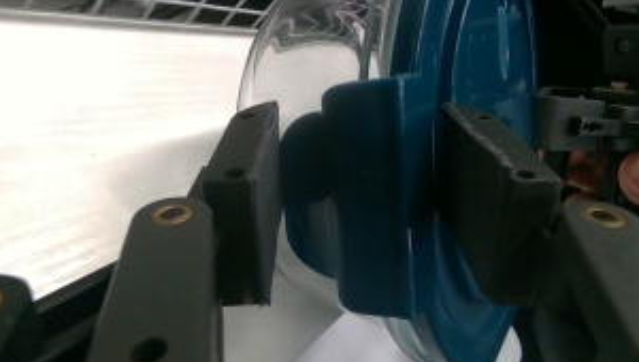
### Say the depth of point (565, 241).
2.7 inches

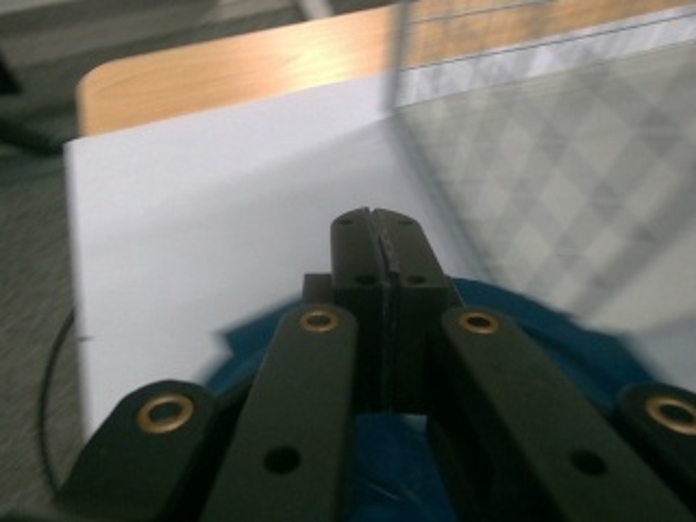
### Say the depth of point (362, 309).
3.4 inches

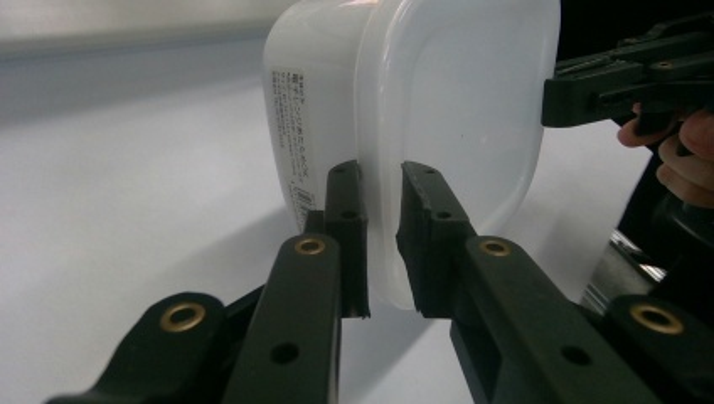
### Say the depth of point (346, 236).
3.2 inches

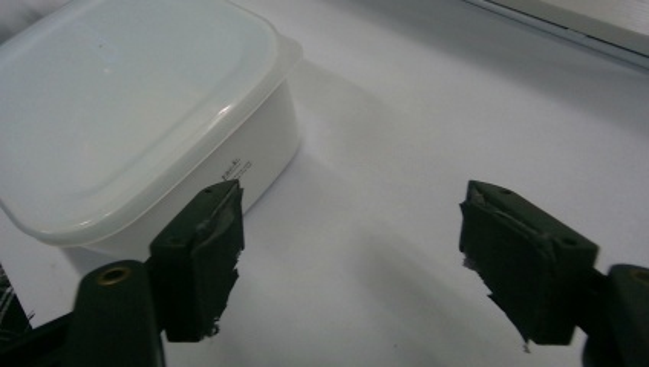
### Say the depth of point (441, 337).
5.1 inches

